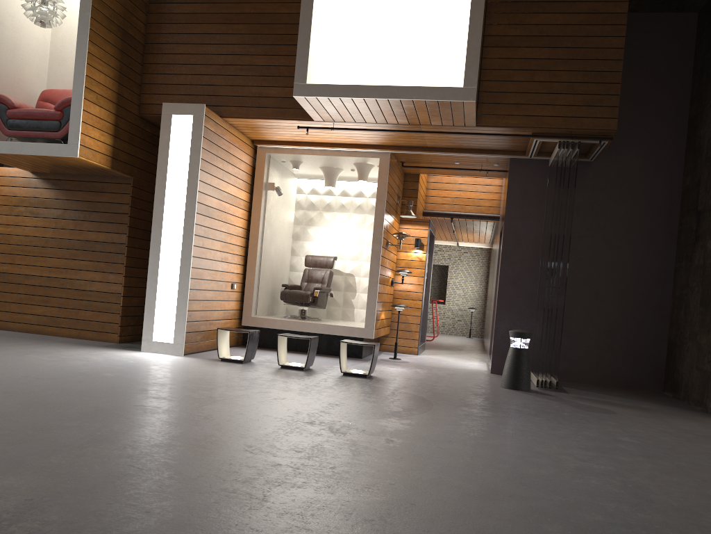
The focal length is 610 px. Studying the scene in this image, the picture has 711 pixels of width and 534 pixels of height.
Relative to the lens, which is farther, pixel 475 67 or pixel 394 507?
pixel 475 67

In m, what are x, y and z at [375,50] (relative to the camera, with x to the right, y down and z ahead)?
(0.28, -3.37, 8.39)

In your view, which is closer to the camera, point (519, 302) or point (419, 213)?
point (519, 302)

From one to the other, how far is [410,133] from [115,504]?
20.9 feet

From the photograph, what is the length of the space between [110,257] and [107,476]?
5972 mm

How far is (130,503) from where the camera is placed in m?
2.55

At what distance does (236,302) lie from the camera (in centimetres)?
904

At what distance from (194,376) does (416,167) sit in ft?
17.0

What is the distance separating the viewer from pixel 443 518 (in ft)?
8.86

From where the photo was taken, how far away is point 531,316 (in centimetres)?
856

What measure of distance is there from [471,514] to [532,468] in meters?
1.06

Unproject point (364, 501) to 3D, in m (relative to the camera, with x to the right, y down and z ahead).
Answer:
(0.04, 0.93, 2.82)

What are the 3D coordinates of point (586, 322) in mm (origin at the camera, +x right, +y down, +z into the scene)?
(3161, 335, 8420)

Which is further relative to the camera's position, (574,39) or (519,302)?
(519,302)

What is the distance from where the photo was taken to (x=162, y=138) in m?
7.60

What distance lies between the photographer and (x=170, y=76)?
26.6 feet

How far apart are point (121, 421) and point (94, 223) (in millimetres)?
5135

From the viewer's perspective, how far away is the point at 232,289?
349 inches

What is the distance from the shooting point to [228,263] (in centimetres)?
864

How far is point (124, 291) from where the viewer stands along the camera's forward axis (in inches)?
325

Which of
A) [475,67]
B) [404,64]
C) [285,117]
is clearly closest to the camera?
[475,67]

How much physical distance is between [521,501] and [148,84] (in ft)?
24.1

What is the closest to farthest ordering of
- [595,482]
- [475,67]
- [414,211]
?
[595,482] < [475,67] < [414,211]
